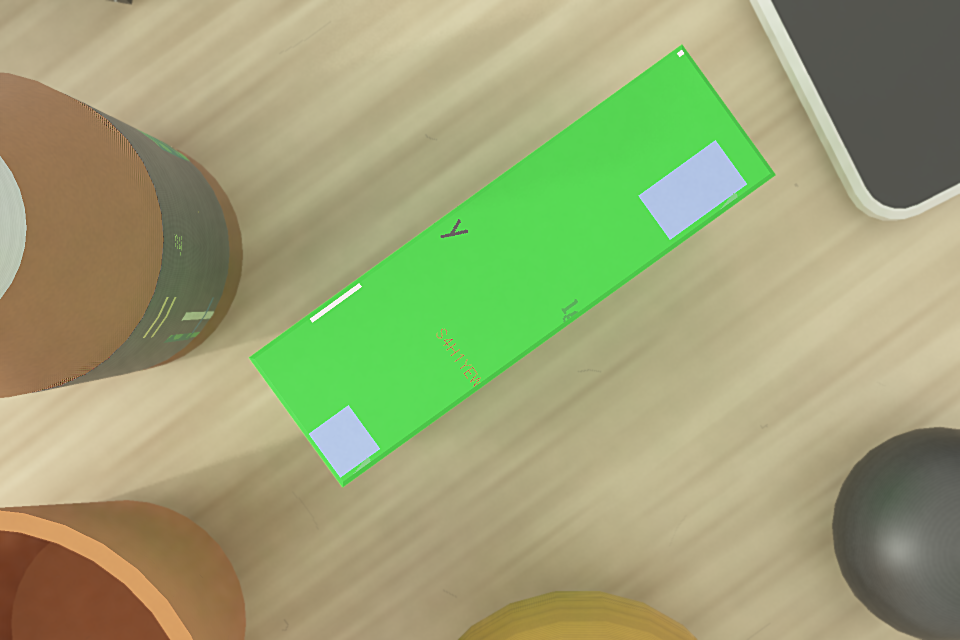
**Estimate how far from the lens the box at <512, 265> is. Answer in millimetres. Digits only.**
204

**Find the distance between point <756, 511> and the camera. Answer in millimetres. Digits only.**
275

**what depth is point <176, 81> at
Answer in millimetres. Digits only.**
275

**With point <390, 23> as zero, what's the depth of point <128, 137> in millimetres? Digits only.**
-65

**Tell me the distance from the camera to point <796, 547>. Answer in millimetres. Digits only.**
275

